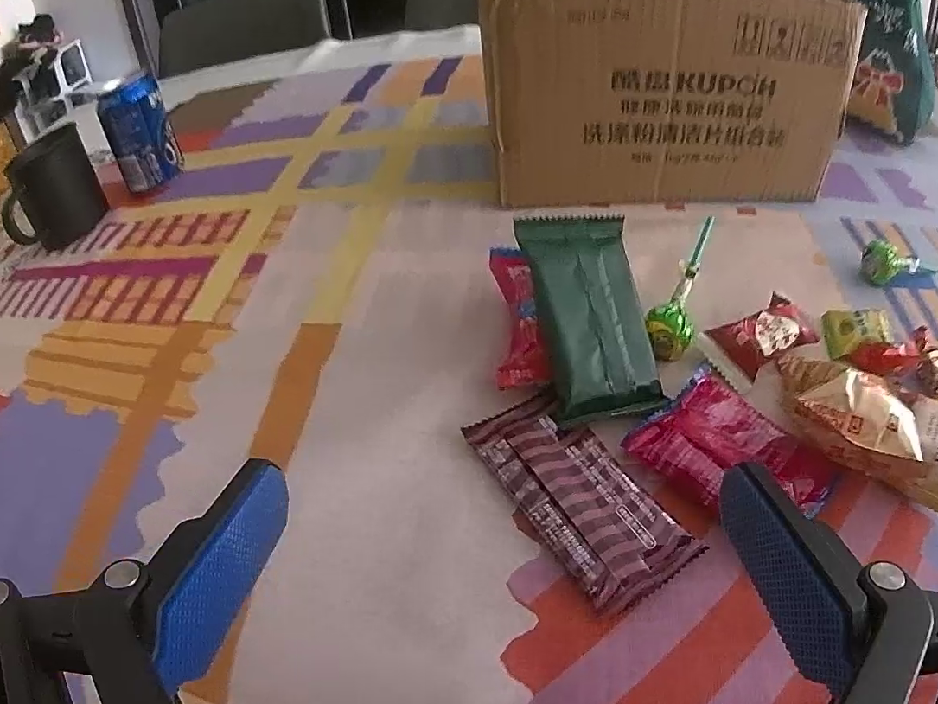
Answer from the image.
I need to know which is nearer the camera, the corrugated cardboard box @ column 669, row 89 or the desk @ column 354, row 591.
the desk
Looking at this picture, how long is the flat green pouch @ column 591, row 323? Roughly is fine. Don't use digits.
three inches
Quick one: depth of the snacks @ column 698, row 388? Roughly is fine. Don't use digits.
eight inches
